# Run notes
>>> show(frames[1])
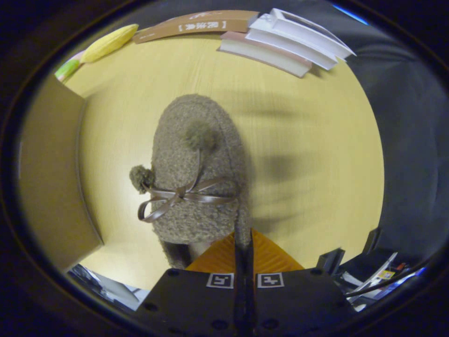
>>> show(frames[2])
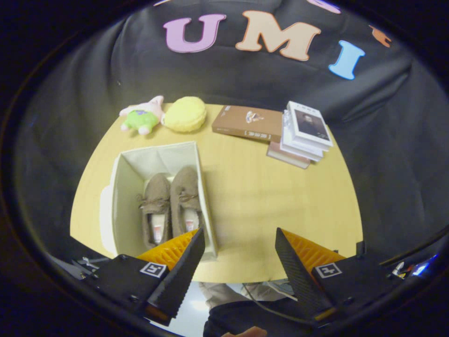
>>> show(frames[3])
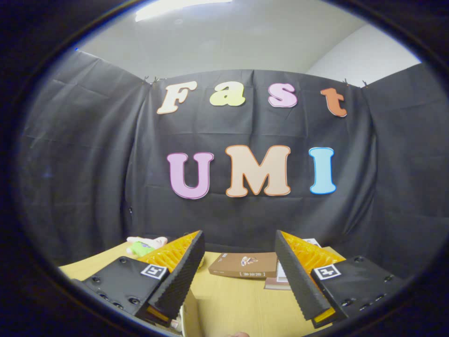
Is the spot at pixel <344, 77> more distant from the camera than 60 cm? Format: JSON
{"value": true}

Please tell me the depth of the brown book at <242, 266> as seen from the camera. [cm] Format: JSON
{"value_cm": 47.0}

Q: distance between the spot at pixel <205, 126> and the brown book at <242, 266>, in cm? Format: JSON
{"value_cm": 89.5}

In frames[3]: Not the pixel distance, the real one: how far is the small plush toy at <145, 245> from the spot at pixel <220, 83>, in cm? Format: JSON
{"value_cm": 124.0}

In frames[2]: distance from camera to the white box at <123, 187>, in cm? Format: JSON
{"value_cm": 30.9}

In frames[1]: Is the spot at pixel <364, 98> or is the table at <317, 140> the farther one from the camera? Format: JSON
{"value": "spot at pixel <364, 98>"}

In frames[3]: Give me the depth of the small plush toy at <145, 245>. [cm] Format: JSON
{"value_cm": 54.1}

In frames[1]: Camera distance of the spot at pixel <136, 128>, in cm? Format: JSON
{"value_cm": 17.1}

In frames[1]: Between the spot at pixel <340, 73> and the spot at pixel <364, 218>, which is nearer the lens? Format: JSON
{"value": "spot at pixel <364, 218>"}

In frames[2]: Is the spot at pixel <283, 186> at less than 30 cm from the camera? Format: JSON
{"value": false}

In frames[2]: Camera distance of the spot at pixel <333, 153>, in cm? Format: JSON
{"value_cm": 56.8}

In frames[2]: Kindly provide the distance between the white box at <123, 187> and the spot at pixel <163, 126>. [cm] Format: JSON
{"value_cm": 39.5}

